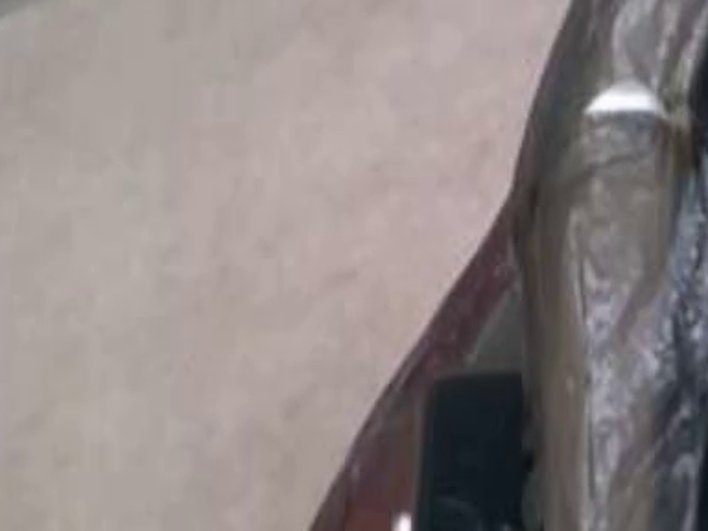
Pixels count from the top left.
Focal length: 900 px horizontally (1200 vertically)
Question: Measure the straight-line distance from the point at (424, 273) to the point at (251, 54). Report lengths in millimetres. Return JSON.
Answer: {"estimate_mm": 391}

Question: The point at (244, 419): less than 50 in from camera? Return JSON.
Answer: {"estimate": true}

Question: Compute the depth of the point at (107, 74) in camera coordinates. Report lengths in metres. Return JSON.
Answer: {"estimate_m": 1.138}

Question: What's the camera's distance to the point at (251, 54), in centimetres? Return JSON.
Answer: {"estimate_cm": 109.2}

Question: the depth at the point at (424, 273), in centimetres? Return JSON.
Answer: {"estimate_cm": 80.3}

